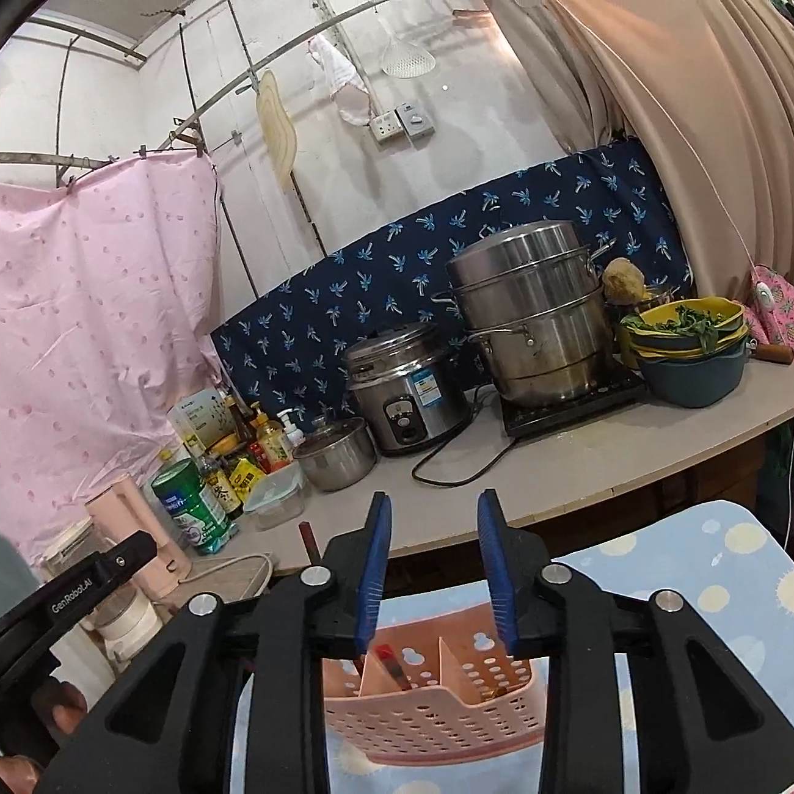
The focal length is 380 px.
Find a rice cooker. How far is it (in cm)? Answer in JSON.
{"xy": [402, 382], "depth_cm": 77.8}
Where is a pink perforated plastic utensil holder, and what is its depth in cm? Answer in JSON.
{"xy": [453, 657], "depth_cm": 25.2}
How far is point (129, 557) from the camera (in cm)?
14.6
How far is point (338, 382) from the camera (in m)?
1.14
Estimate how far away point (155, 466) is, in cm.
79.1
